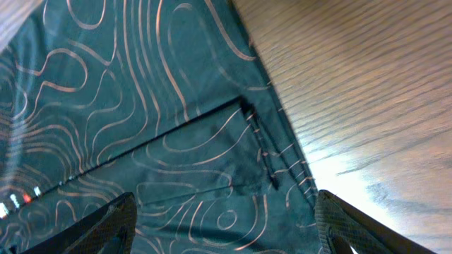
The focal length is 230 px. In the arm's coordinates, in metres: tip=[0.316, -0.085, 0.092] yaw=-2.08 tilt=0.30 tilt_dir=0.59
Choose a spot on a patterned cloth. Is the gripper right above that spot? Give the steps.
Patterned cloth: at (142, 112)
Where the gripper would land: (257, 133)
Gap right in the image ~ -0.110 m
Gap up in the image ~ 0.011 m
Image right, in the arm's axes = (cos(yaw), sin(yaw)) = (cos(-2.08), sin(-2.08)) = (-0.487, -0.873)
Image up, in the arm's axes = (-sin(yaw), cos(yaw)) = (0.873, -0.487)
Move = gap right * image right + gap up * image up = -0.110 * (-0.487, -0.873) + 0.011 * (0.873, -0.487) = (0.063, 0.091) m
New position = tip + move = (0.316, -0.085) + (0.063, 0.091) = (0.379, 0.006) m
Length of the move = sqrt(0.063**2 + 0.091**2) = 0.111 m
Lined up (within 0.02 m)? 0.111 >= 0.02, so no
